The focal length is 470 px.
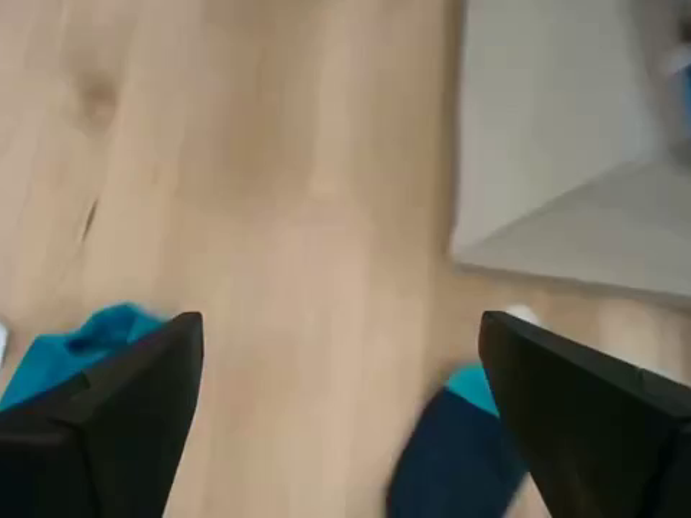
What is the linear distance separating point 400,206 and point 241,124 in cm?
13.6

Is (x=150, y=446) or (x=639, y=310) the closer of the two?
(x=150, y=446)

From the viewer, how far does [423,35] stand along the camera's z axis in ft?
1.310

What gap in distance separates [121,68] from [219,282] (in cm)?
17.6

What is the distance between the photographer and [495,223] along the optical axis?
28.4 centimetres

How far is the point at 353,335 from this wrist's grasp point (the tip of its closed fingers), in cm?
22.5

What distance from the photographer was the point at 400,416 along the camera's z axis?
33.0cm

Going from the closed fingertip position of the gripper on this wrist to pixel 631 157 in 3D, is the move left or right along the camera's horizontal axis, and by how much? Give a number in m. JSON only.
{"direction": "right", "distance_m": 0.099}

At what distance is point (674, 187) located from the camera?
0.180 meters

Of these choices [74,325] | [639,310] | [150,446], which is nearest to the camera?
[150,446]

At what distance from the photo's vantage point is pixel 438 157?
14.89 inches

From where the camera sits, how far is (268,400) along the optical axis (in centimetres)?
30.8

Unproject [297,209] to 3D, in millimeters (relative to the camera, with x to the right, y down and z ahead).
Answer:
(-36, -36, 339)

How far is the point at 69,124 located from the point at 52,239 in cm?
8.4

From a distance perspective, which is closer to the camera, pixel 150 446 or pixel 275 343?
pixel 150 446

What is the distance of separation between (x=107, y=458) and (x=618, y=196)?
0.208 m

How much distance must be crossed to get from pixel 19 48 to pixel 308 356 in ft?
0.995

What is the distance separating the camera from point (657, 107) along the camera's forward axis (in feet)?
0.536

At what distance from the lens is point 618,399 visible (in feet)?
0.230

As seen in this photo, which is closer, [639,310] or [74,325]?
[74,325]

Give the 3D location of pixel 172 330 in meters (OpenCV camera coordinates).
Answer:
(-0.034, 0.014, 0.088)

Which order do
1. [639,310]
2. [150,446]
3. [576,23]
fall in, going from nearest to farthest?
[150,446], [576,23], [639,310]

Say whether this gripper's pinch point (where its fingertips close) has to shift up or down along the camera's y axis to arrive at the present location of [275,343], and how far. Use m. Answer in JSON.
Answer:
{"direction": "down", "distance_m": 0.039}

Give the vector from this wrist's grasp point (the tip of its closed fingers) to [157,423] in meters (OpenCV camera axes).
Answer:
(-0.031, 0.010, -0.034)

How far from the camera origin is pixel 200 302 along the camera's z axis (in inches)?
12.14

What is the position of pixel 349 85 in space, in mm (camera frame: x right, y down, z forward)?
(2, -138, 371)

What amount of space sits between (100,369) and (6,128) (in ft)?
1.043
